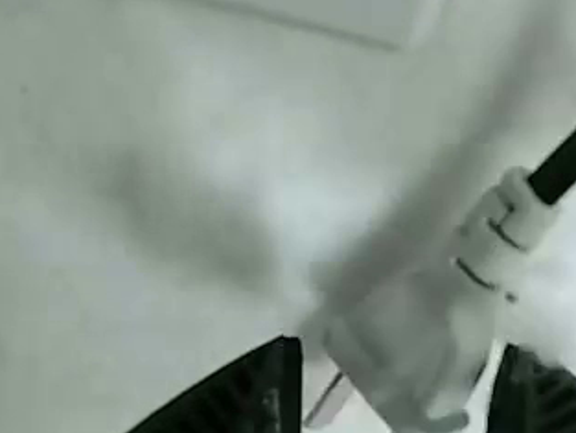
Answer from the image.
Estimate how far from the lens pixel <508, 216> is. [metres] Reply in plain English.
Relative to the camera, pixel <508, 216> sits at a depth of 0.104 metres.

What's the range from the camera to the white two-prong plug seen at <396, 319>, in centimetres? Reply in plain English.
The white two-prong plug seen at <396, 319> has a depth from the camera of 11.4 centimetres.

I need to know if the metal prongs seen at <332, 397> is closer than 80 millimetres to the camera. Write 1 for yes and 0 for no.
0

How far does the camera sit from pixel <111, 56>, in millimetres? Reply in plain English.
The estimated depth of pixel <111, 56> from the camera is 109 millimetres.

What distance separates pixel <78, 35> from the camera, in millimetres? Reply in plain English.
Pixel <78, 35> sits 108 millimetres from the camera.

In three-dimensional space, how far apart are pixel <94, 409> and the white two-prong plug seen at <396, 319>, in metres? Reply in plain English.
distance from pixel <94, 409> to the white two-prong plug seen at <396, 319> is roughly 0.058 metres

